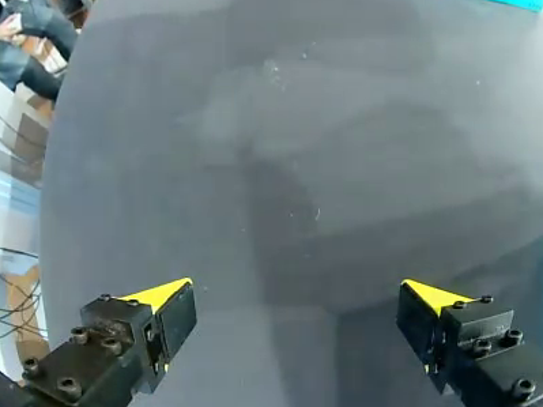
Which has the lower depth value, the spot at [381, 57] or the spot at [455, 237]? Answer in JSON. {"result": "spot at [455, 237]"}
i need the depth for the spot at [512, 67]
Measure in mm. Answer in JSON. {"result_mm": 274}
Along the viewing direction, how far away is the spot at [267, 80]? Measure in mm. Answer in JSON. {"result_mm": 300}
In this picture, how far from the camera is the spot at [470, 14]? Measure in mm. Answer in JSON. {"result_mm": 302}
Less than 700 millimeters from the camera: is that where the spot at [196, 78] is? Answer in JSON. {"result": true}
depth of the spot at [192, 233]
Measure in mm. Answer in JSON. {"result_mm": 270}
